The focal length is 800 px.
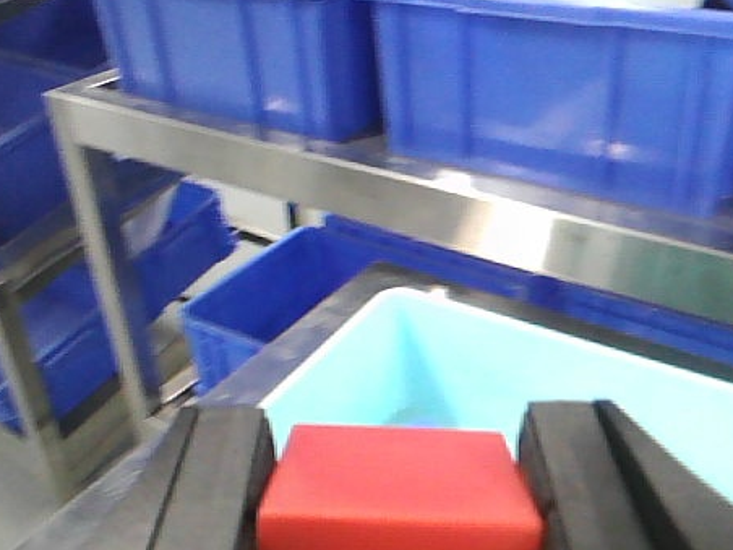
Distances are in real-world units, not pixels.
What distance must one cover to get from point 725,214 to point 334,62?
38.2cm

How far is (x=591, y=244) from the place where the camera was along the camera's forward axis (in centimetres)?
64.3

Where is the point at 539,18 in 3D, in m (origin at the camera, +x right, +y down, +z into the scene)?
(0.139, -0.206, 0.638)

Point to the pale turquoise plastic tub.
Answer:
(685,411)

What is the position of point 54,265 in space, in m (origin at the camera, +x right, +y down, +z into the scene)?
(-0.506, -0.017, 1.333)

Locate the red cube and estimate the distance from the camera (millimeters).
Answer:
(401, 549), 96 millimeters

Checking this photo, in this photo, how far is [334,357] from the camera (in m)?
0.478

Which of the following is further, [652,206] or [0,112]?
[0,112]

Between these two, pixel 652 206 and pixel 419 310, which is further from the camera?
pixel 652 206

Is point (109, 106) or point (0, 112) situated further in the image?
point (0, 112)

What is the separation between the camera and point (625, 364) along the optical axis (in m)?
0.463

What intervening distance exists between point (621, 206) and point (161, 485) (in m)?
0.630

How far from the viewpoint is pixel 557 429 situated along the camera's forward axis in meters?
0.103

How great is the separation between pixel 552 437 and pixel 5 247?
132.6cm

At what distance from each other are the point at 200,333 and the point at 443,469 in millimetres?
1129

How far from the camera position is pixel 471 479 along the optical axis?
10.4 cm

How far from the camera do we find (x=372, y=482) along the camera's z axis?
10.3cm

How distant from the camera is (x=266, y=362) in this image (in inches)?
25.08

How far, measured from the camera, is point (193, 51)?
85.2 centimetres
